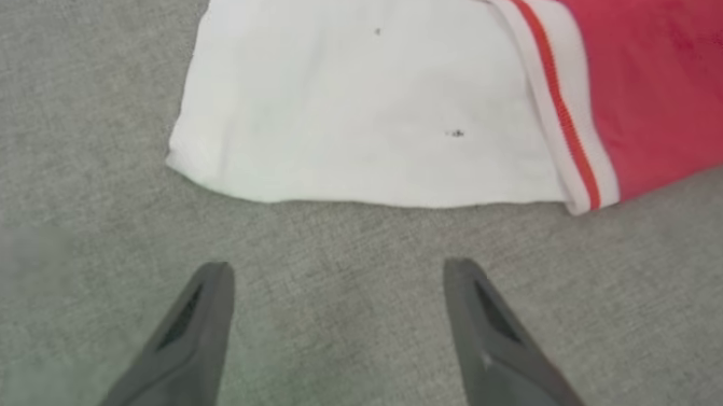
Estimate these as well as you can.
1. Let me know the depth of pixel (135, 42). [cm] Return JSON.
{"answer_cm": 19.1}
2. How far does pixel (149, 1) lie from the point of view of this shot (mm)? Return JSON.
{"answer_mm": 201}
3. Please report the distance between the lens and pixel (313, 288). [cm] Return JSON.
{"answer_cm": 15.7}
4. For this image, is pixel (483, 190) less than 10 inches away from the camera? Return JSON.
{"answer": true}
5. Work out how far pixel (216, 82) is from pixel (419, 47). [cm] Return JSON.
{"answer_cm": 6.9}
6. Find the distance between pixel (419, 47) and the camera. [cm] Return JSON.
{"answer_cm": 17.6}
